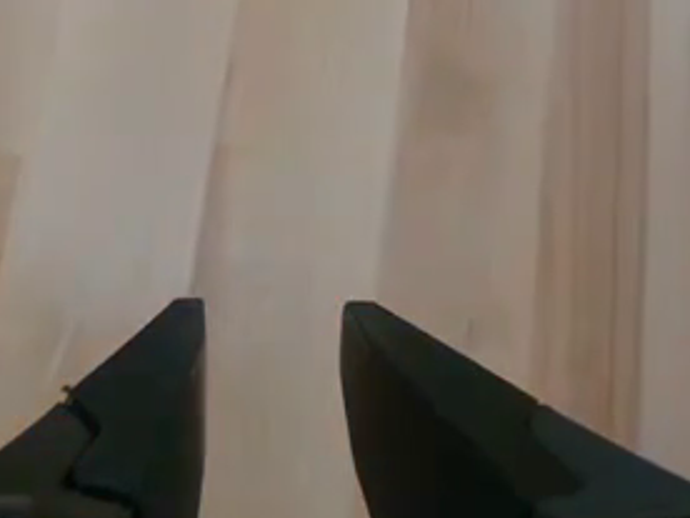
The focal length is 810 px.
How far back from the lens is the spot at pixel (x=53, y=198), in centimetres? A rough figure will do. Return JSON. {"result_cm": 17}
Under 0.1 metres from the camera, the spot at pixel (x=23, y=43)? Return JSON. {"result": false}
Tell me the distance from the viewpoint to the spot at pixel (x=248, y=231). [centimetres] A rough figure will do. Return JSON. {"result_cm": 19}
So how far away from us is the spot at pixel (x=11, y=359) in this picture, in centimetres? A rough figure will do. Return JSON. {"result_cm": 17}
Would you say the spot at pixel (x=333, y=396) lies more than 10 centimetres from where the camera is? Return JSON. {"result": true}
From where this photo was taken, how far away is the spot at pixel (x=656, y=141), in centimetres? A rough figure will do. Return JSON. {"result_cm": 24}
